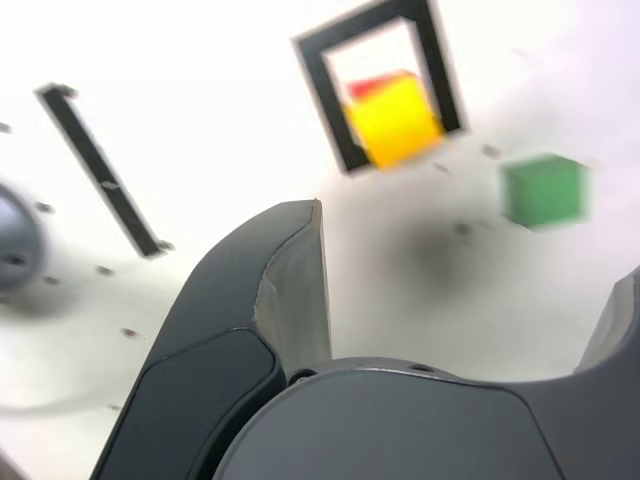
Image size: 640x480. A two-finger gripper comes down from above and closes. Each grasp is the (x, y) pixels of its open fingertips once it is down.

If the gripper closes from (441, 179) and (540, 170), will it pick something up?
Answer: No

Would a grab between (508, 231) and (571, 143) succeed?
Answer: Yes

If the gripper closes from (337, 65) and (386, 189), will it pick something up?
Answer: Yes

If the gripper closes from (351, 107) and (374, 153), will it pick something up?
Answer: No

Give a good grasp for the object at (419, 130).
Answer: [[343, 142], [433, 93]]

